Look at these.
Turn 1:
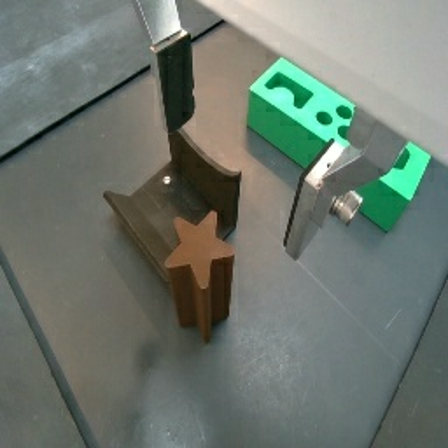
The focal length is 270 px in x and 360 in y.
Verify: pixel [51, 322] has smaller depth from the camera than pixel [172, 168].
yes
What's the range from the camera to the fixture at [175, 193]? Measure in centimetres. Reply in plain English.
Its depth is about 35.6 cm.
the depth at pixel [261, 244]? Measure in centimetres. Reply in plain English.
The depth is 33.3 cm.
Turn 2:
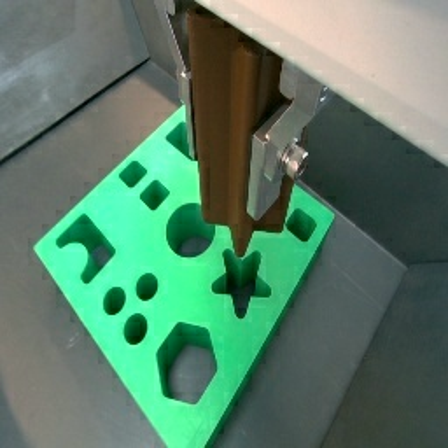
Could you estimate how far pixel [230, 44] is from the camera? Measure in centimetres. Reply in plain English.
It's 10.5 cm away.
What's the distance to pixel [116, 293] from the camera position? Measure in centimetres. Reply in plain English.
26.8 cm or so.
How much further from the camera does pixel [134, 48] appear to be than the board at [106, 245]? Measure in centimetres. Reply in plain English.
19.0 cm farther.
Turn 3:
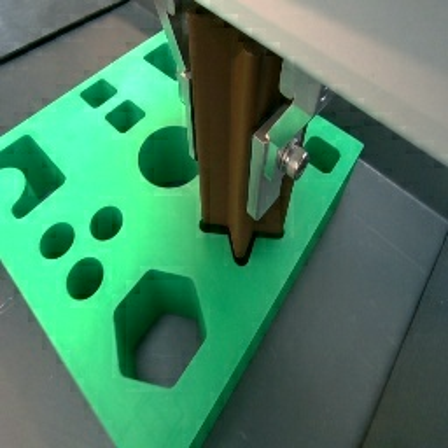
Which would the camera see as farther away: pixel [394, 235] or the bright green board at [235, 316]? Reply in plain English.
Pixel [394, 235], it's more distant.
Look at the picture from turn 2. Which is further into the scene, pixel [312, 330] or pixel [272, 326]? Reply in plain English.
It would be pixel [312, 330].
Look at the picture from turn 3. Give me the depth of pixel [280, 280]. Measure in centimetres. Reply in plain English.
Close to 16.5 cm.
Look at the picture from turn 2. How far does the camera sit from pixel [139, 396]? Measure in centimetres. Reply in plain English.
Around 22.0 cm.
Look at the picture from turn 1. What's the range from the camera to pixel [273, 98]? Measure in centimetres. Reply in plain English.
Estimated at 37.6 cm.
